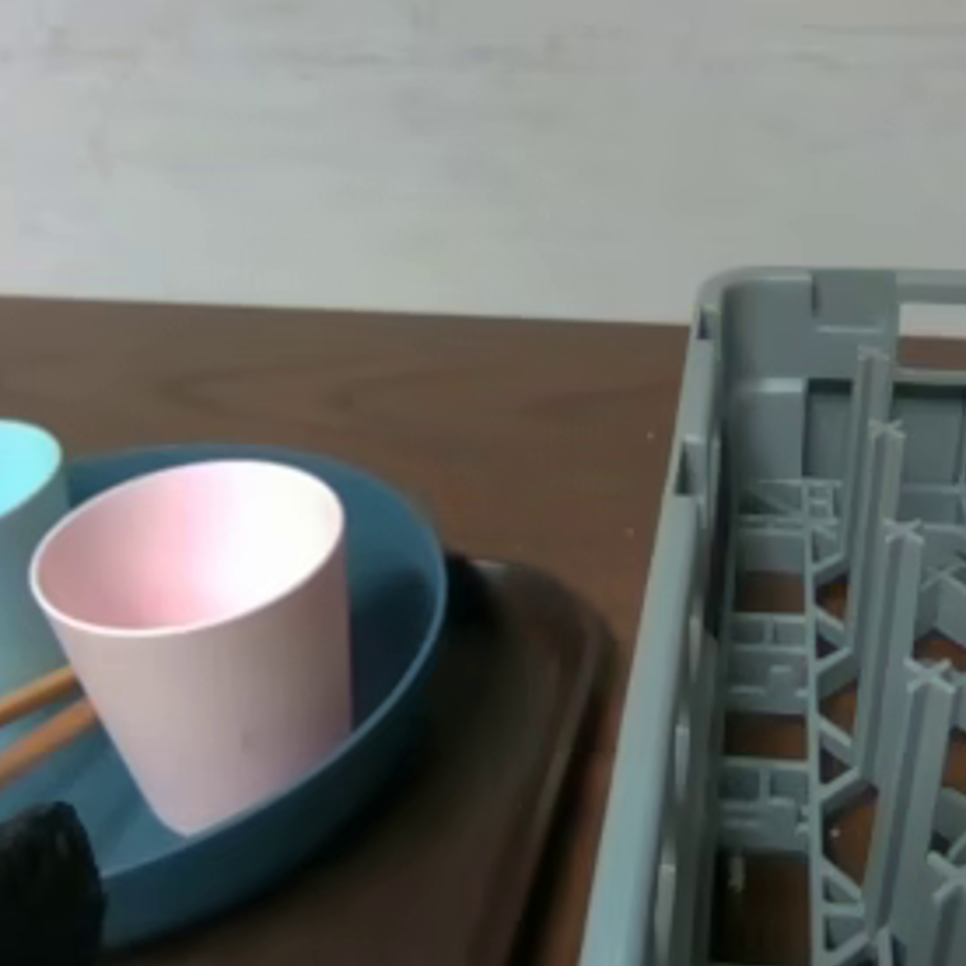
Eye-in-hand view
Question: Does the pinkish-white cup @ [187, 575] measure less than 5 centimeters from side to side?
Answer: No.

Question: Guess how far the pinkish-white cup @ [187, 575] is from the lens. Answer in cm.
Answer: 31.5

